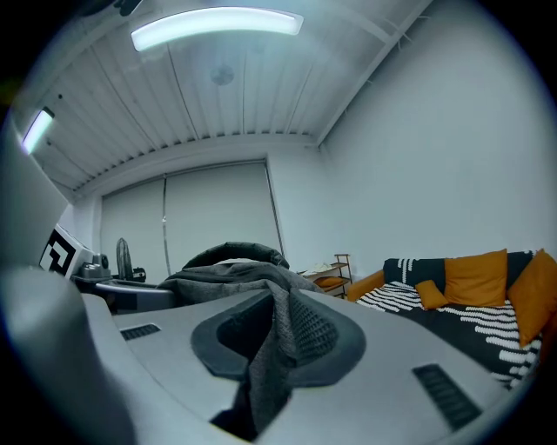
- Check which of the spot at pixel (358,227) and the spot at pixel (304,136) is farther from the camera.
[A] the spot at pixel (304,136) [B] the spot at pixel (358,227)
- [A] the spot at pixel (304,136)
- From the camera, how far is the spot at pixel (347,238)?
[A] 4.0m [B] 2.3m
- [B] 2.3m
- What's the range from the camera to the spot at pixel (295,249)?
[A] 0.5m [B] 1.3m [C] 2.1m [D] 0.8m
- [C] 2.1m
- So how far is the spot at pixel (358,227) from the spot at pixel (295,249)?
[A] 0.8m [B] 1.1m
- [B] 1.1m
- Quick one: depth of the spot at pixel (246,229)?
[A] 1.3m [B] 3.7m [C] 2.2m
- [C] 2.2m
